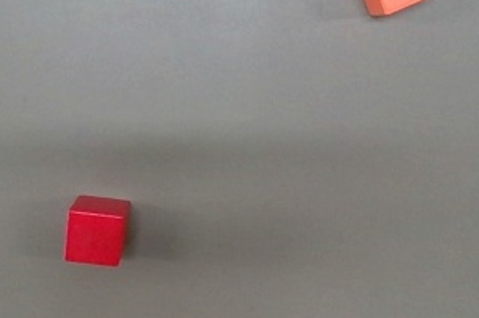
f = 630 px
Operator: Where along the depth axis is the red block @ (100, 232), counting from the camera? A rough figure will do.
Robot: Its depth is about 55 centimeters.
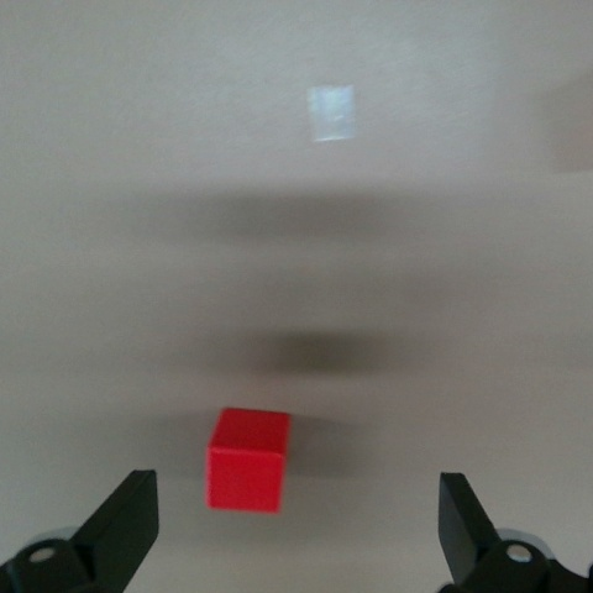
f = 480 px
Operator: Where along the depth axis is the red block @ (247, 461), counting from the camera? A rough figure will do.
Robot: Its depth is about 31 centimeters.
